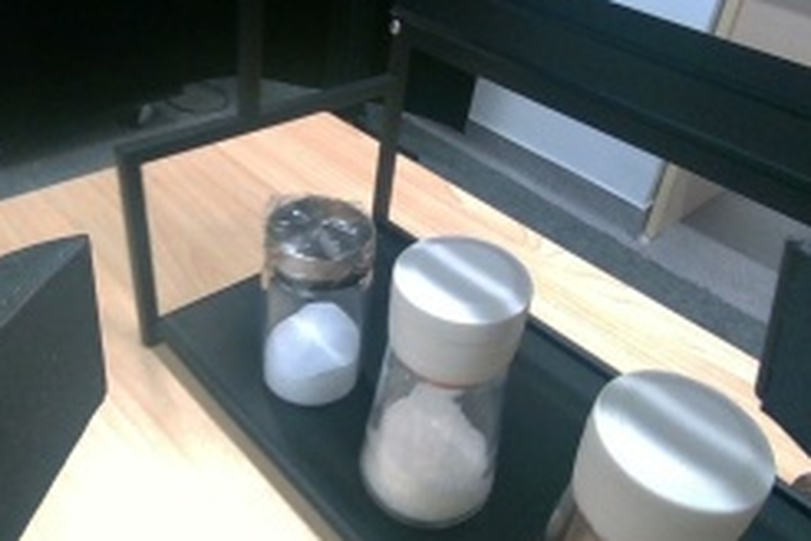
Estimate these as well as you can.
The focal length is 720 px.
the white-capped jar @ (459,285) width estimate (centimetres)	5.2
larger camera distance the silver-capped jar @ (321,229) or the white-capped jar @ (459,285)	silver-capped jar
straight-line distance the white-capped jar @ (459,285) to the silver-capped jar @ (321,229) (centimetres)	9.7
